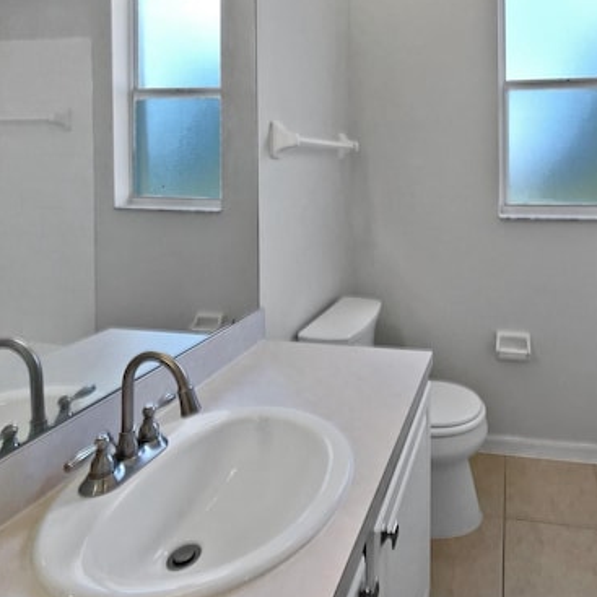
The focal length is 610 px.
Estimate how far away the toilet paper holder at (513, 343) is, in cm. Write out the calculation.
Endpoints: (494, 345), (532, 345)
Actual size ≈ 17.2 cm
Size in pixels = 532 - 494 = 38 px
Distance from the camera = focal length * actual size / size in pixels = 610 * 17.2 / 38 = 276.1 cm
